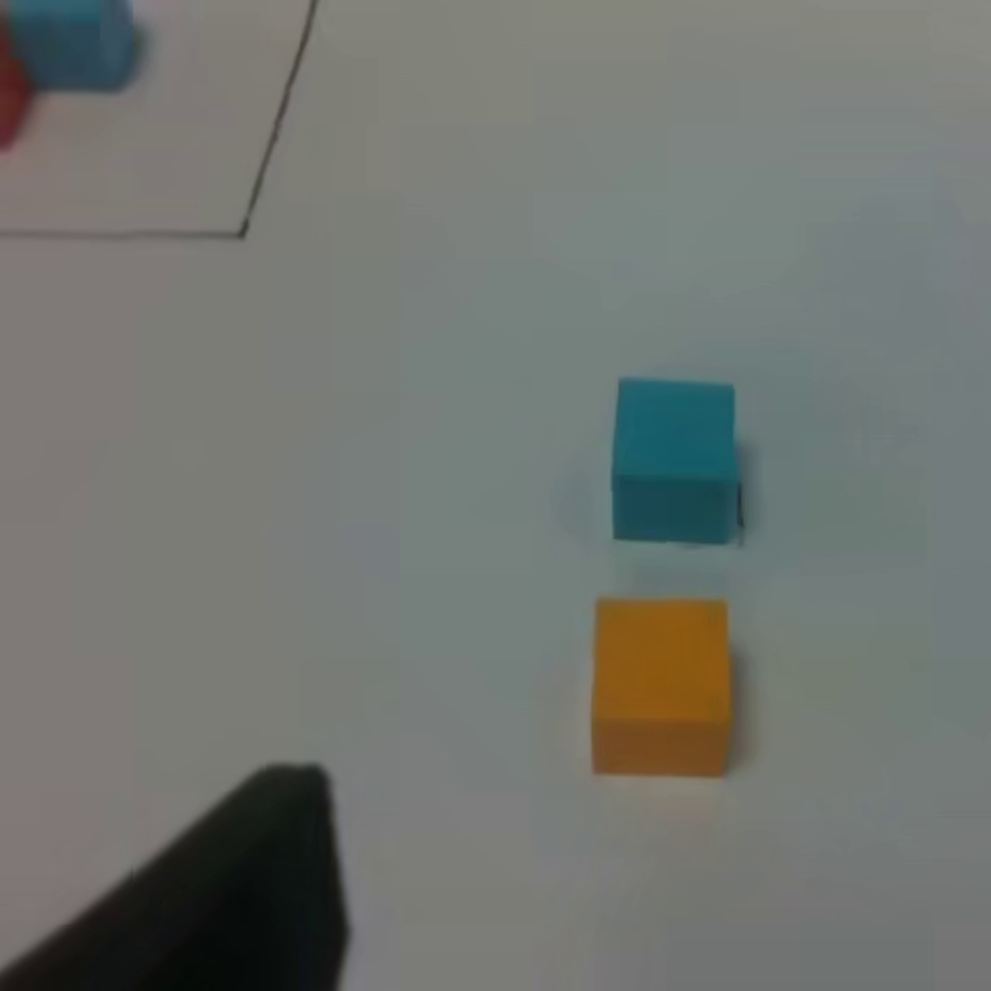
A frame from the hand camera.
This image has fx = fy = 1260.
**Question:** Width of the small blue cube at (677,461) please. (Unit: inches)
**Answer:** 1.7

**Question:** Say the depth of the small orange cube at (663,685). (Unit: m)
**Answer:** 0.368

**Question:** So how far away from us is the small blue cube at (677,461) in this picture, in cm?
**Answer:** 41.7

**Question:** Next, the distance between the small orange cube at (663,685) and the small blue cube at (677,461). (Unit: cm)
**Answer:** 8.3

